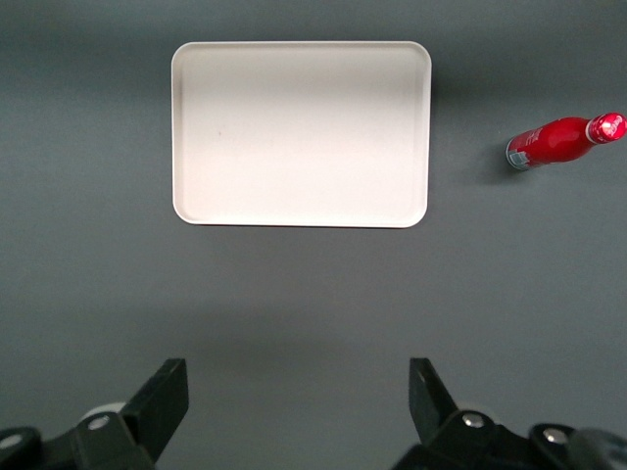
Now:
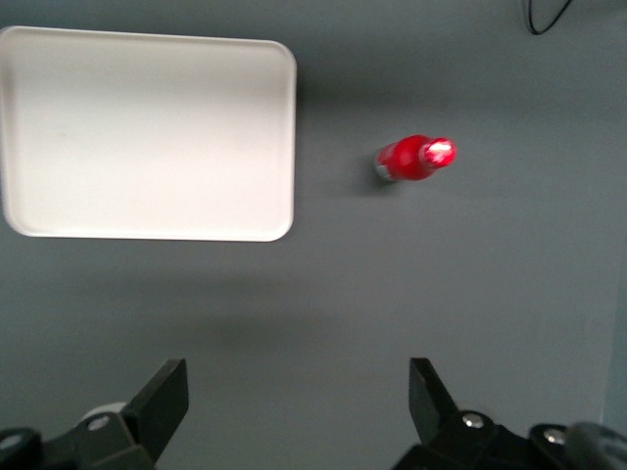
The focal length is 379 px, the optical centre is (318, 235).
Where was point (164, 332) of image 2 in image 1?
[303, 313]
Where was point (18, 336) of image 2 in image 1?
[176, 313]
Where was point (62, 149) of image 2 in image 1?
[220, 145]
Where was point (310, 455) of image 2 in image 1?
hidden
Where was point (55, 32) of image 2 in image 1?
[220, 45]
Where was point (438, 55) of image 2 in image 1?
[569, 46]
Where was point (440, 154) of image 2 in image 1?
[611, 128]
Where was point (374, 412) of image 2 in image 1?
[504, 399]
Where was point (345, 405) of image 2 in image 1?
[474, 390]
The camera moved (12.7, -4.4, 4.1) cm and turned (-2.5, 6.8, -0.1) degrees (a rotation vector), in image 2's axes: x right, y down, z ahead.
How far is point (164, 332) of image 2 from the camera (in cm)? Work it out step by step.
In image 1: (303, 313)
Lens distortion: small
With the camera's turn undone = (303, 313) rotated by (2.5, -6.8, 0.1) degrees = (258, 297)
Parallax in x = 258 − 164 = 94 px
Pixels from centre = 258 − 318 = -60 px
Depth = (focal length × move right − pixels from centre × move ahead) ÷ parallax = (379 × 12.7 − (-60) × 4.1) ÷ 94 = (4813.3 − (-246)) ÷ 94 = 5059.3 ÷ 94 = 53.8 cm
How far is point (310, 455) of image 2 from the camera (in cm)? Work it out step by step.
In image 1: hidden, so can't triangulate
Estimated depth ≈ 56.9 cm
